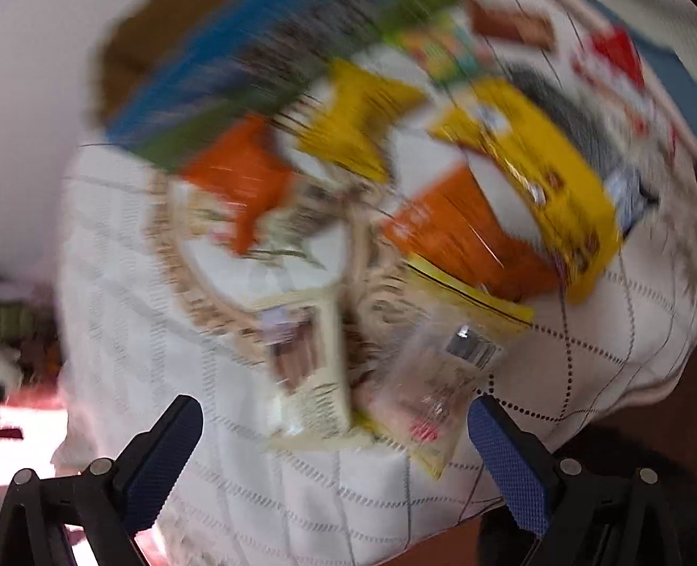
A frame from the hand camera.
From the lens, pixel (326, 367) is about 7.4 inches away.
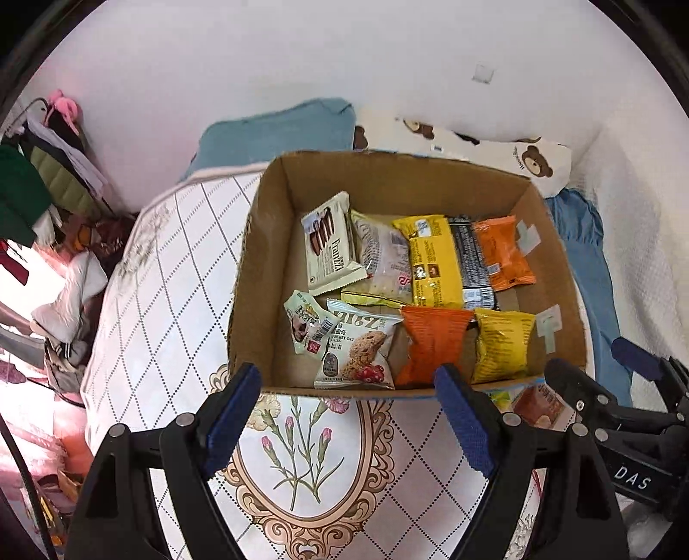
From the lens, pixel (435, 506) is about 9.3 inches away.
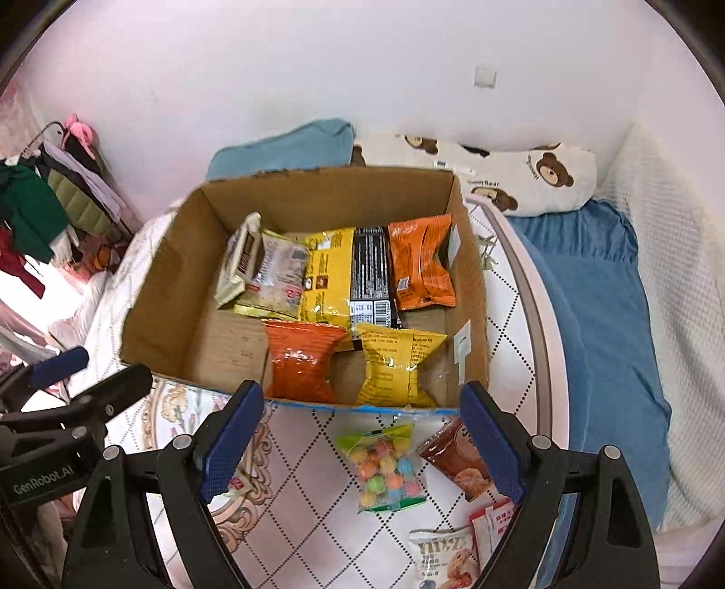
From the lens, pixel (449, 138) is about 41.7 inches away.
